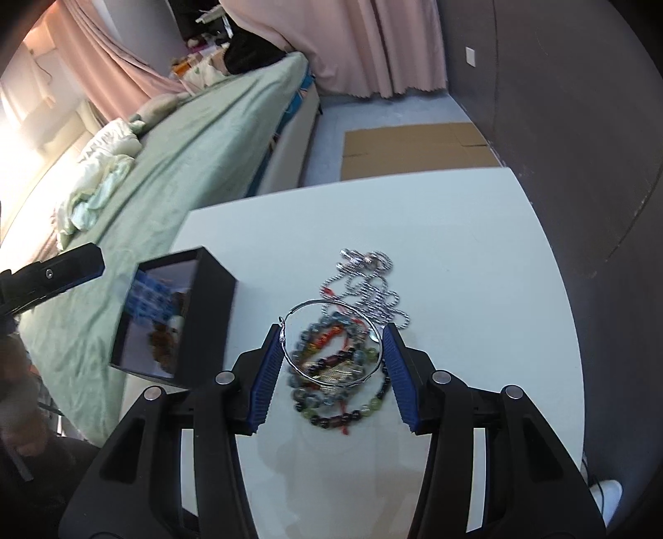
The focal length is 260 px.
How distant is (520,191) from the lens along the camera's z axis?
206mm

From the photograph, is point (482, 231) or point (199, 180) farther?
point (199, 180)

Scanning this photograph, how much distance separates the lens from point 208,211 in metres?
0.33

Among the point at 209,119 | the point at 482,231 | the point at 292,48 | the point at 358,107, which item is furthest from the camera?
the point at 358,107

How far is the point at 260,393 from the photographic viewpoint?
79mm

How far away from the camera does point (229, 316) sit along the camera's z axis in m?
0.22

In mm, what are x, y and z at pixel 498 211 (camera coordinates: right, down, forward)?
(160, -52, 204)

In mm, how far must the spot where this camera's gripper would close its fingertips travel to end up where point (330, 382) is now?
60

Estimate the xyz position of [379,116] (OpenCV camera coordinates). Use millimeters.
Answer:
(264, -835, 1239)

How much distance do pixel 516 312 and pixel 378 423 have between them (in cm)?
12.9

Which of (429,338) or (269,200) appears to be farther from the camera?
(269,200)

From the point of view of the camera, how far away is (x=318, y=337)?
18.9 centimetres

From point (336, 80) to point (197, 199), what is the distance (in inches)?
54.34

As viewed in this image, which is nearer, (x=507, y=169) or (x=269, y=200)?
(x=507, y=169)

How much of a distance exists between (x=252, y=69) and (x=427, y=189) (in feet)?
4.42

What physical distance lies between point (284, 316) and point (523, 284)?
201 millimetres

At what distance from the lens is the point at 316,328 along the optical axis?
0.19 meters

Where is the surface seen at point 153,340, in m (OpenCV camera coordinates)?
(-0.181, 0.075, 0.203)

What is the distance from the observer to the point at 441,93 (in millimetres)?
1279

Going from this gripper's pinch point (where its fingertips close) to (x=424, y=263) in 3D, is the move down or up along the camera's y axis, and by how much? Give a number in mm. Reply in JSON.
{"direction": "up", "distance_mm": 38}

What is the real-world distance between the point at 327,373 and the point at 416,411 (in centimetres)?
11.7

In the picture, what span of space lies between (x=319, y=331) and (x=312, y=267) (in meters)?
0.06

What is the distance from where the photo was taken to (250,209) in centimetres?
30.3

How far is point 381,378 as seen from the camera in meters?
0.16

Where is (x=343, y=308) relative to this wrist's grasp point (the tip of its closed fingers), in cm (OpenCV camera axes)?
(0.8, -0.3, 7.1)

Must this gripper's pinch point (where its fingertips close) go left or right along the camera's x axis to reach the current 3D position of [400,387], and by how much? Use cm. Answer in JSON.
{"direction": "right", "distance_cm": 2.4}

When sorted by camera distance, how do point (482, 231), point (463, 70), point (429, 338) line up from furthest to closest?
1. point (463, 70)
2. point (482, 231)
3. point (429, 338)
